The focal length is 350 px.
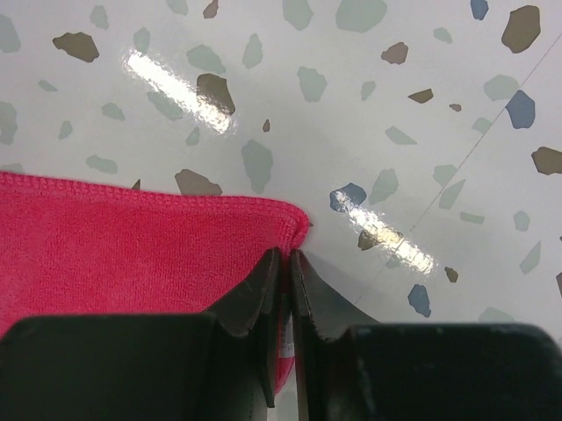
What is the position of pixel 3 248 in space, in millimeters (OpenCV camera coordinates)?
(-127, 15, 153)

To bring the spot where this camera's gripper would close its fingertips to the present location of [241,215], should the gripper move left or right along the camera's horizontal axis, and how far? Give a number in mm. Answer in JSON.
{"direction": "left", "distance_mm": 19}

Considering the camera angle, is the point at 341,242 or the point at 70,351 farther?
the point at 341,242

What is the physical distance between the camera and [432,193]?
0.488ft

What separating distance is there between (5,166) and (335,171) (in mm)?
145

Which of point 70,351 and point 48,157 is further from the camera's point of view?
point 48,157

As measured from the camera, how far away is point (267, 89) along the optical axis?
14.5cm

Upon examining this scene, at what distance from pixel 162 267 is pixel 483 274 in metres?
0.143

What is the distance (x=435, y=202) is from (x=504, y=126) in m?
0.042

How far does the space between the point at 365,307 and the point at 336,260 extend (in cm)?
2.6

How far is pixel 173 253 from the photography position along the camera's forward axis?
153 millimetres

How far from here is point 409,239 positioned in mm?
151

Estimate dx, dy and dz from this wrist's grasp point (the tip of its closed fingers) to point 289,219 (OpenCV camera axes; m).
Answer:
(0.002, -0.016, -0.001)

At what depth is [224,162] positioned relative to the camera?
149 mm

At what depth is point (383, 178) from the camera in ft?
0.487

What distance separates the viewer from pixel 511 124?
14.4 cm

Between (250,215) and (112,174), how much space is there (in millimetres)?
63

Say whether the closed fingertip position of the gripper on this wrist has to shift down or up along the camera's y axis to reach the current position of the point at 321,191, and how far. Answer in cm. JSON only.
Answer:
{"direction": "up", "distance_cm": 2.8}

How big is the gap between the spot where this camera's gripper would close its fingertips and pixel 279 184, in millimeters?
31

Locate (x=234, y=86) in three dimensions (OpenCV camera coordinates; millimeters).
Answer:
(-22, -55, 145)

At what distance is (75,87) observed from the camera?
0.146 m

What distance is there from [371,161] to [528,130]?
68mm

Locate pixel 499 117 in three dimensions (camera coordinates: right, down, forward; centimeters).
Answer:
(8.9, -4.1, 14.4)

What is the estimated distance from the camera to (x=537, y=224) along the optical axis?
0.149 meters

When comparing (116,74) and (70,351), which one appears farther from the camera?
(116,74)
